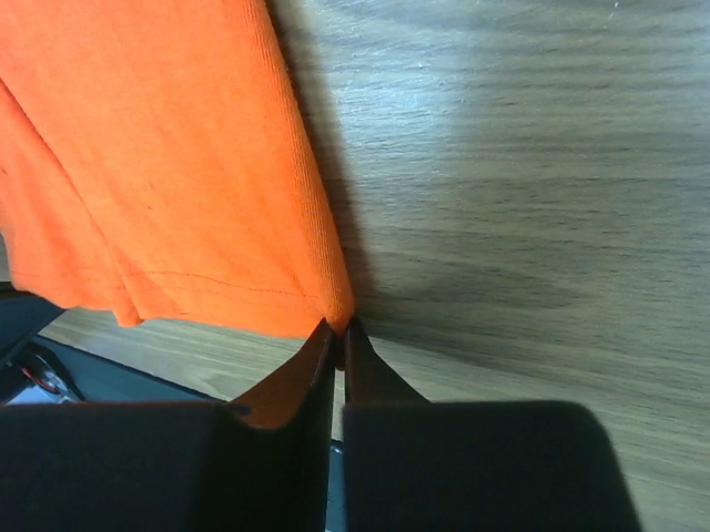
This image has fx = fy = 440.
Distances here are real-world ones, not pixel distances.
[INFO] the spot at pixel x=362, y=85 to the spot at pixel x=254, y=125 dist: 33 mm
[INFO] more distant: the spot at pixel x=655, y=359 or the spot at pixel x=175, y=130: the spot at pixel x=175, y=130
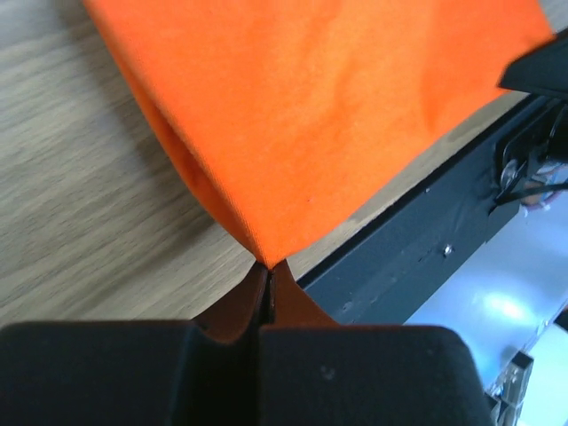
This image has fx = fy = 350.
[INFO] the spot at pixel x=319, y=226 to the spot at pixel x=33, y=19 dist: 133 mm
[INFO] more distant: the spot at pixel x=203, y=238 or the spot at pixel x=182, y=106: the spot at pixel x=203, y=238
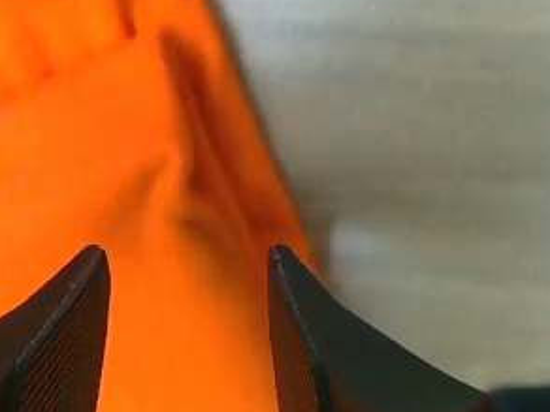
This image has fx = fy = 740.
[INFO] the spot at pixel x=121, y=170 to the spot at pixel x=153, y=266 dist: 24 mm
